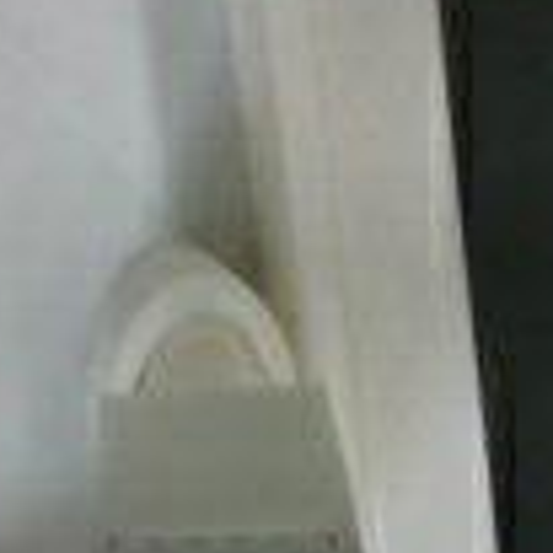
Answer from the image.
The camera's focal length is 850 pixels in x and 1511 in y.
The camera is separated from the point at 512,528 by 18.4 centimeters.
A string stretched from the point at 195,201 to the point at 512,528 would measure 7.9 centimeters.
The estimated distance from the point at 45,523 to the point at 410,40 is 8.1 centimeters.
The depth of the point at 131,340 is 14.8 centimeters.
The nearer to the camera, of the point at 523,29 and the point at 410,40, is the point at 410,40.
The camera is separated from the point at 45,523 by 15.5 centimeters.
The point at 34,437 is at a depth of 15.3 centimeters.
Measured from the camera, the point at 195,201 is 15.7 centimeters away.
